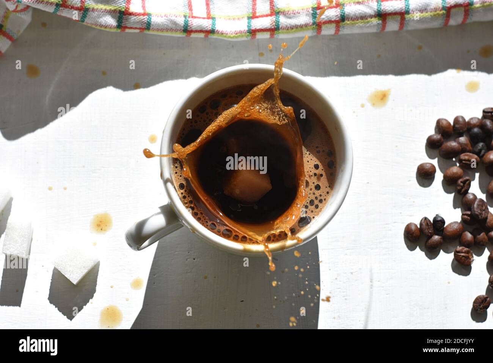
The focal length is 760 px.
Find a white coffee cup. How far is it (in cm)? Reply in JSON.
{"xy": [172, 129], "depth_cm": 33.7}
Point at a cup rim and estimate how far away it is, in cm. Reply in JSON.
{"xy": [219, 238], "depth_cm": 33.1}
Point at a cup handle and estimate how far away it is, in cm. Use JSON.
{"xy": [153, 228], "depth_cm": 33.6}
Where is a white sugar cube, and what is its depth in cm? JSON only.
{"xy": [75, 263], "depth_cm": 39.1}
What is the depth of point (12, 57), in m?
0.409
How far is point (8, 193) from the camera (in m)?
0.398
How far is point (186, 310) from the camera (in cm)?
39.9
